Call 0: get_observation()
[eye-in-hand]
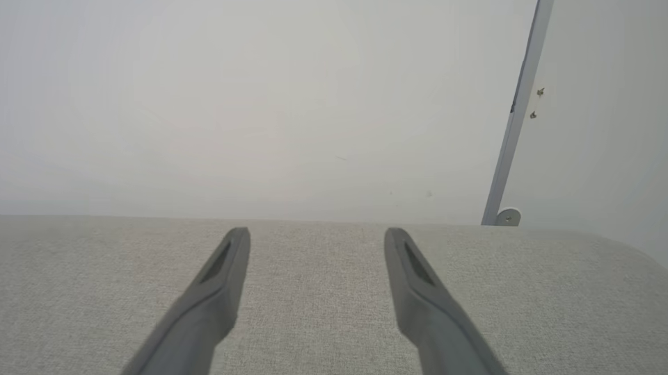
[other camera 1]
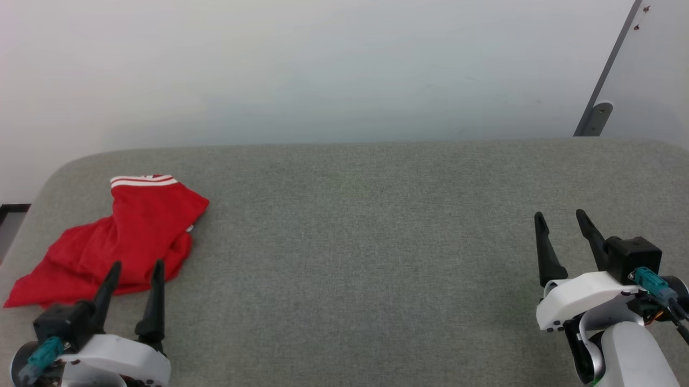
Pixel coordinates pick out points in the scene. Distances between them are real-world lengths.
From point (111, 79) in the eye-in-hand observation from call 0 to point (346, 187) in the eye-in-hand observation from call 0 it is 39.3 cm.
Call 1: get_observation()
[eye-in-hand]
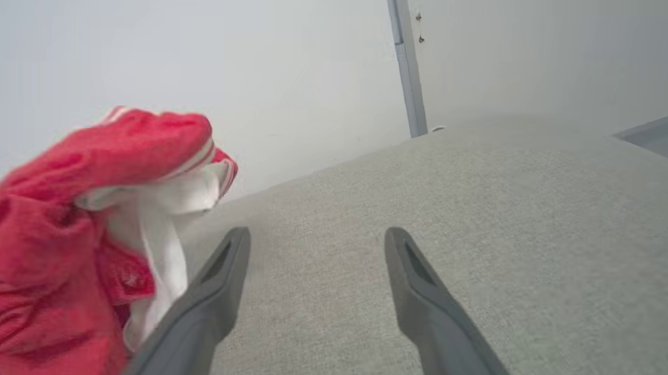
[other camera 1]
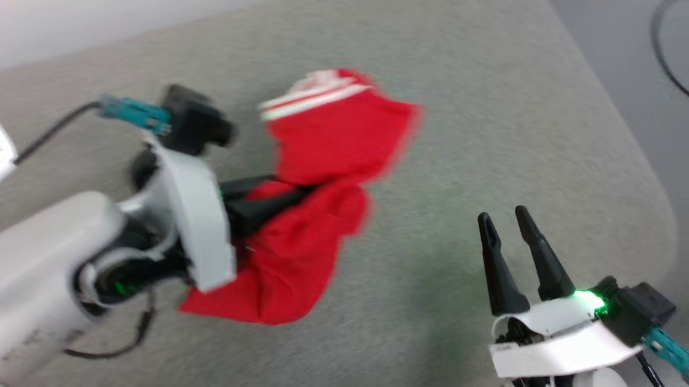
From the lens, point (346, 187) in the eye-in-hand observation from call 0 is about 56.9 cm away.
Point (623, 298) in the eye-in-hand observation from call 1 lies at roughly 20.5 cm from the camera.
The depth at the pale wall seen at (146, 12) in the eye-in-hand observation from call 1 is 47.8 cm.
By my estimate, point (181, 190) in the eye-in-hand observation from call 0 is 56.4 cm from the camera.
